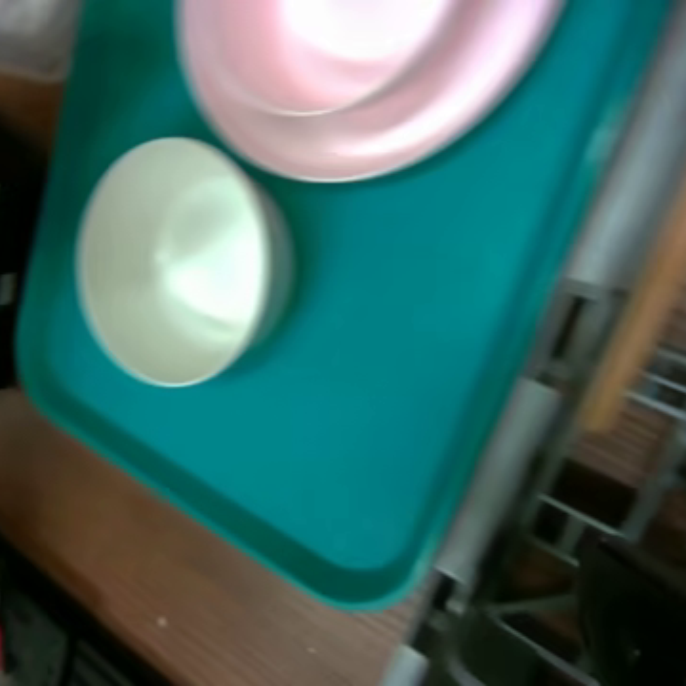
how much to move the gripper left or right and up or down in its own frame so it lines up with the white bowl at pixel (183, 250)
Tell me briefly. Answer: Go 59 millimeters to the left and 27 millimeters down.
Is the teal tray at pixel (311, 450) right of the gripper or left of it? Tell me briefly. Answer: Going by the photo, right.
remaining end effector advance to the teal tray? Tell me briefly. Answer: The teal tray is 196 millimeters ahead.
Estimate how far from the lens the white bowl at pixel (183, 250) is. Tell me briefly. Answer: It's roughly 345 millimeters from the lens.
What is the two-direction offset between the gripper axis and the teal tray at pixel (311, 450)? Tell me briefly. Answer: You'd move 12 millimeters to the right and 113 millimeters down.
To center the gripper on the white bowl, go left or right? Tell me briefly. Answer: Left, I think.
